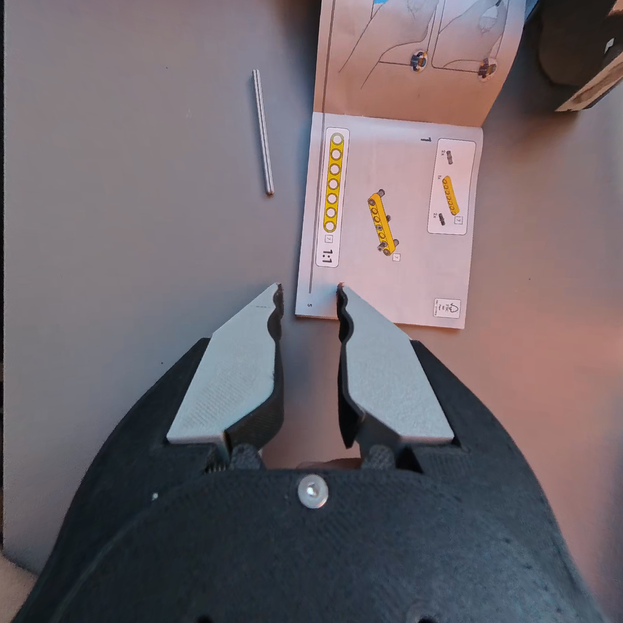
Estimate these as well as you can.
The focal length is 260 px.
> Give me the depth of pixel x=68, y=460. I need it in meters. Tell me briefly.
Measured from the camera, pixel x=68, y=460 is 0.15m away.
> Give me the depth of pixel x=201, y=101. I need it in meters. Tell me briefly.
Measured from the camera, pixel x=201, y=101 is 0.16m away.
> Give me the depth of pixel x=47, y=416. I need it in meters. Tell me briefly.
Measured from the camera, pixel x=47, y=416 is 0.15m away.
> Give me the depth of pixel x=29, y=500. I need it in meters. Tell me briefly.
Measured from the camera, pixel x=29, y=500 is 0.15m away.
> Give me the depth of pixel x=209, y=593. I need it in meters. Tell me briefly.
Measured from the camera, pixel x=209, y=593 is 0.04m away.
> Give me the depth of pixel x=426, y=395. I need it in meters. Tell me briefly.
Measured from the camera, pixel x=426, y=395 is 0.07m away.
